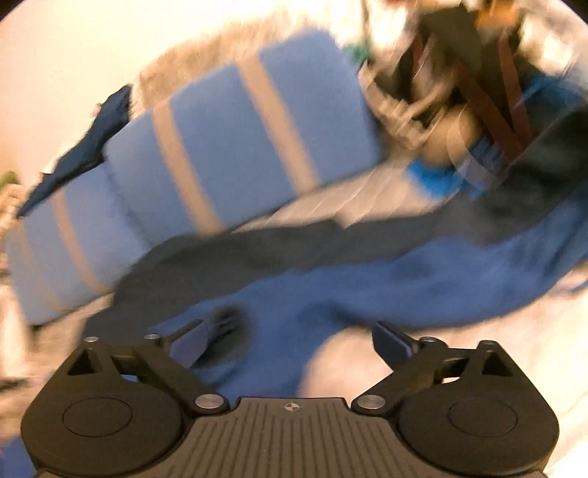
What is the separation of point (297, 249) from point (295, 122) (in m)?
0.245

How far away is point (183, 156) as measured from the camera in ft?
1.476

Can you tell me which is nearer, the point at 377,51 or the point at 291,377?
the point at 291,377

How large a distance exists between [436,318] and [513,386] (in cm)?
17.9

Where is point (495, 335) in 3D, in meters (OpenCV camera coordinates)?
(0.173, 0.066, 0.182)

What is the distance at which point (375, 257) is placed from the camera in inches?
11.53

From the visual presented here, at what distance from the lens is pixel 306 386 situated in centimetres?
24.2

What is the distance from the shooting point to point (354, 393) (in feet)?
0.725

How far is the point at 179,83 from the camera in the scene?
48.4 cm

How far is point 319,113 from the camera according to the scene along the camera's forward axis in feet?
1.437

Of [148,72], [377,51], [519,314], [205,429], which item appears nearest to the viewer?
[205,429]

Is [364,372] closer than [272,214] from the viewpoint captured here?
Yes

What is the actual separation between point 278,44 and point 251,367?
1.723 ft

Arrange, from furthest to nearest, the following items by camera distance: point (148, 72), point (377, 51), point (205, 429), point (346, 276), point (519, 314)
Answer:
point (148, 72) > point (377, 51) > point (346, 276) > point (519, 314) > point (205, 429)

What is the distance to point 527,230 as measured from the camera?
0.226m

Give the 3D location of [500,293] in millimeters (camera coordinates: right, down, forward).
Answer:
(192, 33, 202)

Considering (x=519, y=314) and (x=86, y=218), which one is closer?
(x=519, y=314)

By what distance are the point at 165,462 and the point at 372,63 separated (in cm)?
55.1

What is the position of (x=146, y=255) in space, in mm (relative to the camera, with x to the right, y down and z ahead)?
(-277, -4, 466)

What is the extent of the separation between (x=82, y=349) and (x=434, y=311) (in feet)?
0.818

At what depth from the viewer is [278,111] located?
17.05 inches

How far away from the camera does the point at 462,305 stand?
0.695ft

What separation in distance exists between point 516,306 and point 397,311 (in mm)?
120
